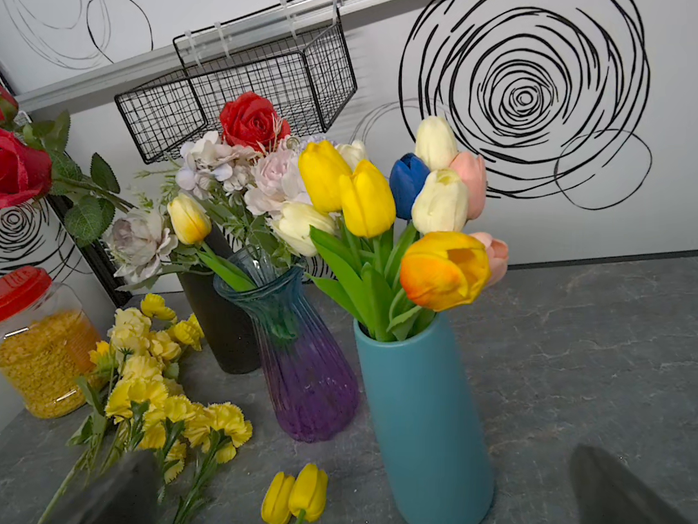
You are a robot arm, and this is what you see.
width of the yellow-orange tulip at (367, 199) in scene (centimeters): 3.1
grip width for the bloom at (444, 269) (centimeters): 3.8
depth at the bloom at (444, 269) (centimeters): 17.1
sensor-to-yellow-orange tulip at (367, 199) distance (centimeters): 26.1
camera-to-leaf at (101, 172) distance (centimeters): 45.0
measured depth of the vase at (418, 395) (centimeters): 32.4
